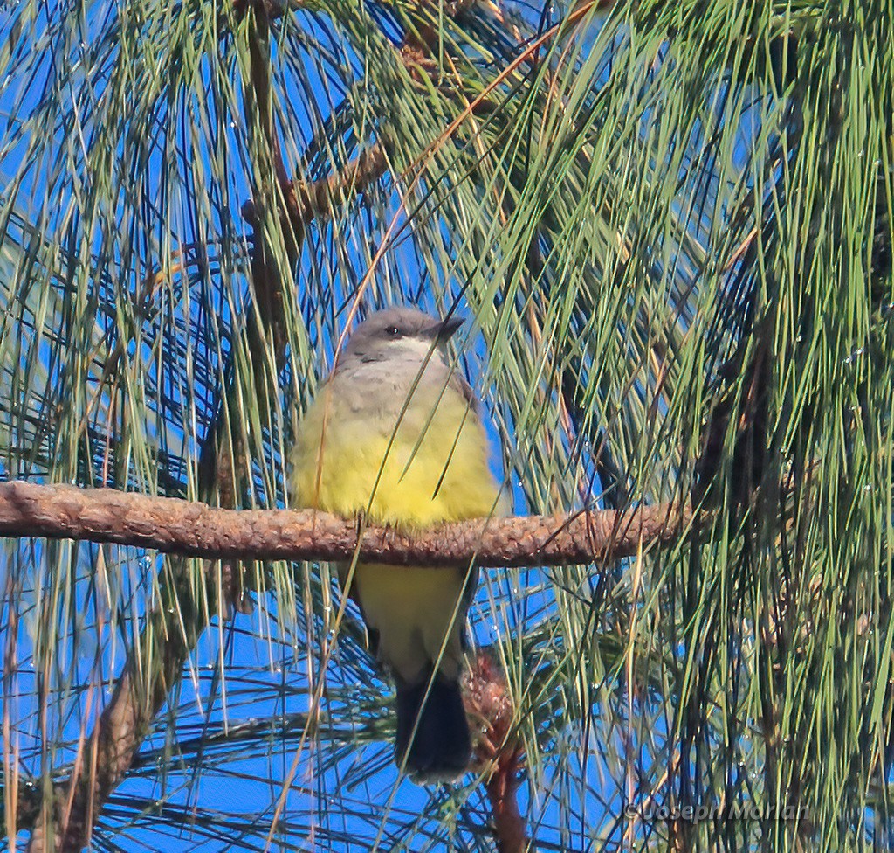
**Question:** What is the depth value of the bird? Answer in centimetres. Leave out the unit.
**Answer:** 87.9

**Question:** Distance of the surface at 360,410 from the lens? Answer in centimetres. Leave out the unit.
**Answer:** 95.9

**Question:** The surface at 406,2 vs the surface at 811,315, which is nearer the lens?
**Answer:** surface at 811,315

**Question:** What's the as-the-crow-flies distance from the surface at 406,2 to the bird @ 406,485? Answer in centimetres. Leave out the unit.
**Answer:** 18.8

